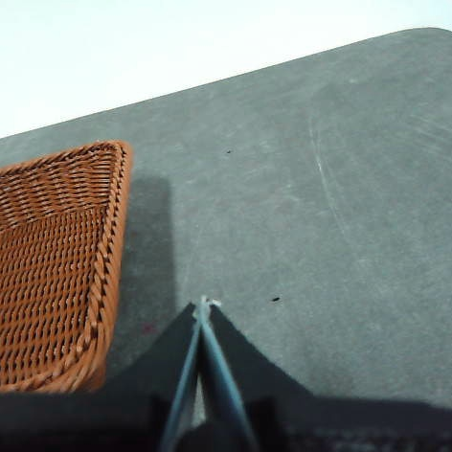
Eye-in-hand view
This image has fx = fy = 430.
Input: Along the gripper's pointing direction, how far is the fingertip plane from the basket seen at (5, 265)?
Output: About 8.6 in.
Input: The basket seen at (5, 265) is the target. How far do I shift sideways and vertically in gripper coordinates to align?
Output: 6.7 in to the left; 3.6 in down.
